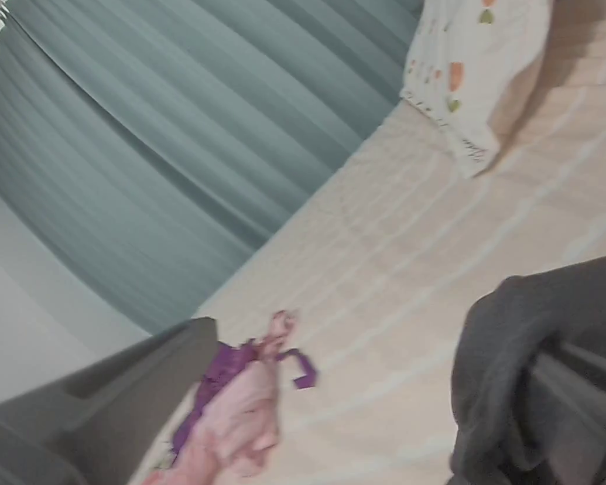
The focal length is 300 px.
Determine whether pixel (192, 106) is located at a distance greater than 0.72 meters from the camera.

yep

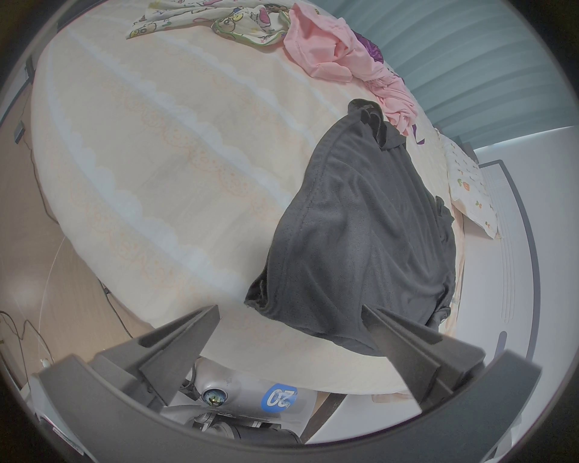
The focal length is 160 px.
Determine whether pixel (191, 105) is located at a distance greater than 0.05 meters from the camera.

yep

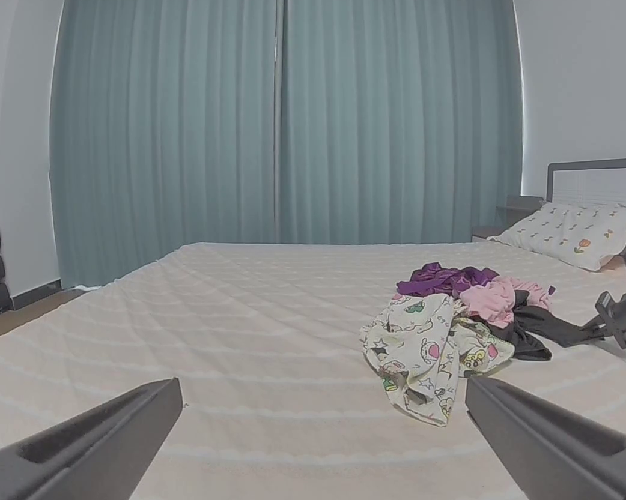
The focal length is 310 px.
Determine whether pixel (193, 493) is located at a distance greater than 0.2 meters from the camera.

yep

